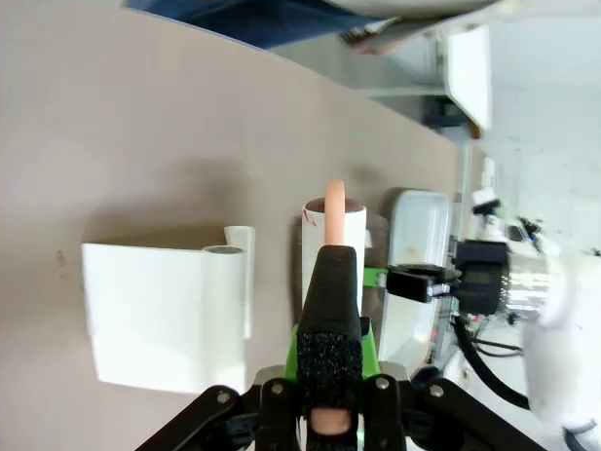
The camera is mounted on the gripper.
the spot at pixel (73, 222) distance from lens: 19.6 centimetres.
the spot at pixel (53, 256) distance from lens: 18.7 centimetres.
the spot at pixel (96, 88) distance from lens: 19.3 centimetres.
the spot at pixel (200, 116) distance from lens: 26.3 centimetres.
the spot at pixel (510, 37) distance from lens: 221.6 centimetres.
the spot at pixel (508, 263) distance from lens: 34.0 centimetres.
